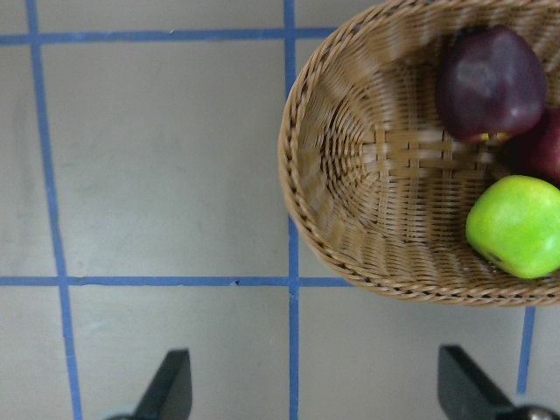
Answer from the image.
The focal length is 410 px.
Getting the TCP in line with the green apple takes 17.1 cm right and 3.2 cm up.
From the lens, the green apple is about 32.2 cm away.
